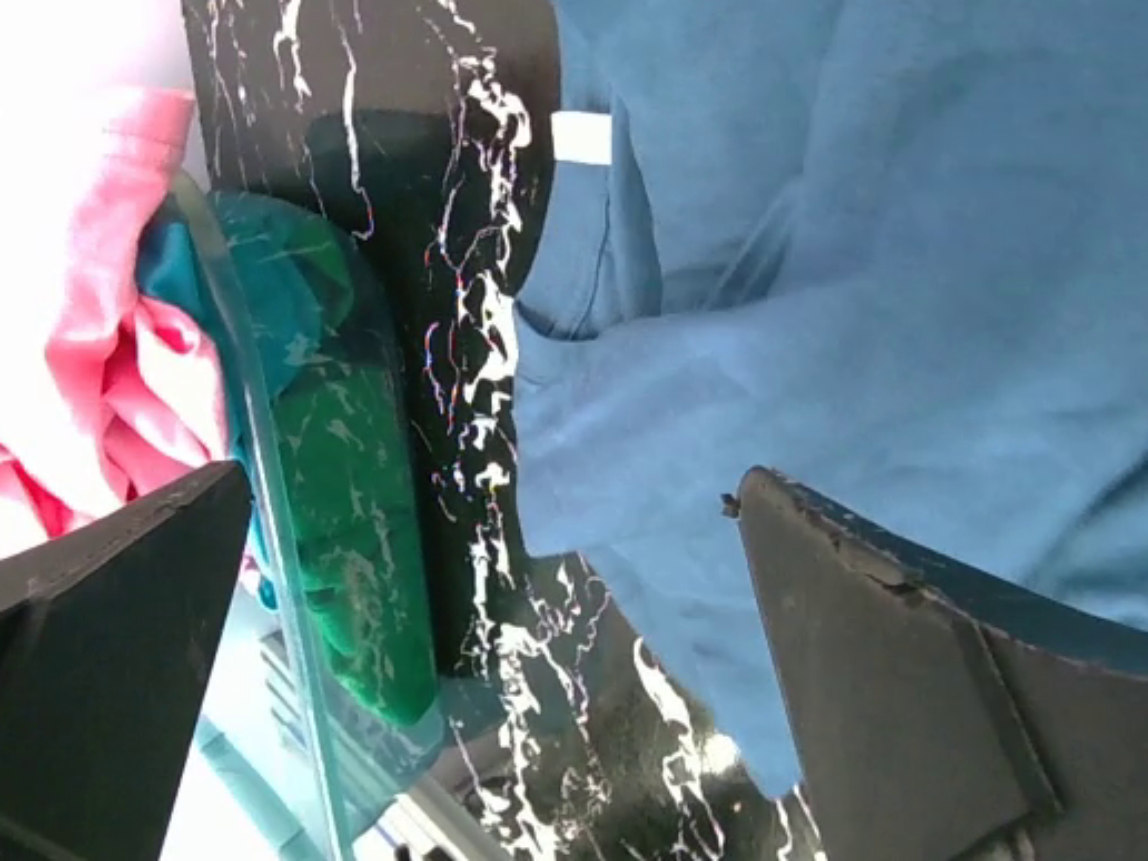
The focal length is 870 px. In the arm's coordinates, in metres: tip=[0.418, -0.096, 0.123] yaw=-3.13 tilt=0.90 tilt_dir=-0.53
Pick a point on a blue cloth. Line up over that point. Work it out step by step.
Blue cloth: at (888, 256)
Where the gripper would land: (819, 325)
Gap right in the image ~ 0.021 m
Gap up in the image ~ 0.028 m
Image right, in the arm's axes = (cos(yaw), sin(yaw)) = (cos(-3.13), sin(-3.13)) = (-1.000, -0.012)
Image up, in the arm's axes = (-sin(yaw), cos(yaw)) = (0.012, -1.000)
Move = gap right * image right + gap up * image up = 0.021 * (-1.000, -0.012) + 0.028 * (0.012, -1.000) = (-0.021, -0.028) m
Goal = tip + move = (0.418, -0.096) + (-0.021, -0.028) = (0.397, -0.124) m
Distance to move = sqrt((-0.021)**2 + (-0.028)**2) = 0.035 m
Lined up already (within 0.02 m)? 0.035 >= 0.02, so no
